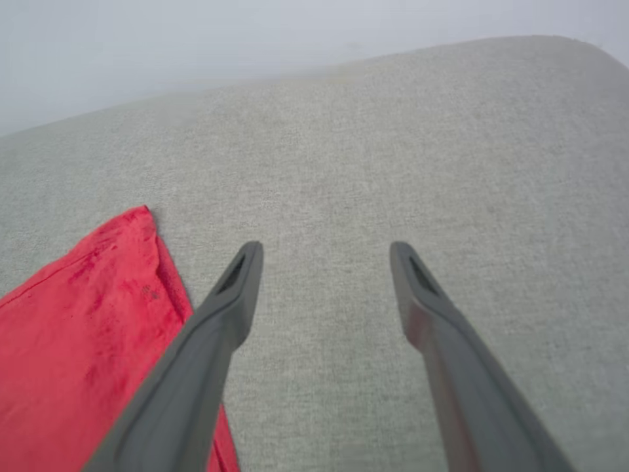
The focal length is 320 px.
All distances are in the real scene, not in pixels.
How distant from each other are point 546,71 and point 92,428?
17.11 inches

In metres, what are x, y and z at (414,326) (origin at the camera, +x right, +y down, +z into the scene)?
(0.026, 0.024, 0.084)

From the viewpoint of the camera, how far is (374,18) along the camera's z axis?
45.5 centimetres

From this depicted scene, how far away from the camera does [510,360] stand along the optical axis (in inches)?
6.16

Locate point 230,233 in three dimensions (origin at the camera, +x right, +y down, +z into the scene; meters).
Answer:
(-0.059, -0.002, 0.226)

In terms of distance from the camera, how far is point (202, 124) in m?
0.320

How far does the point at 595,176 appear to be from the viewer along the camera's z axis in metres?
0.204

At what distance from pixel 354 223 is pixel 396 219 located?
0.028m

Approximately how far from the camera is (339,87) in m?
0.316

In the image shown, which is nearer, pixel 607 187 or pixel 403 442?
pixel 403 442

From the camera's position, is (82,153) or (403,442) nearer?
(403,442)

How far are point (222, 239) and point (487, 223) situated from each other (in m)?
0.176

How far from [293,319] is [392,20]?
0.472m

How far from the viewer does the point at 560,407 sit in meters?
0.143

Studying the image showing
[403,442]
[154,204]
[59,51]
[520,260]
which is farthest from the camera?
[59,51]

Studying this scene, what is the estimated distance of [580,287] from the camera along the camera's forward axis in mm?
168

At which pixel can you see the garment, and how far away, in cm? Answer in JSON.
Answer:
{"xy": [54, 354], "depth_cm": 19.8}

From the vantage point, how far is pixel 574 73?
0.907 ft
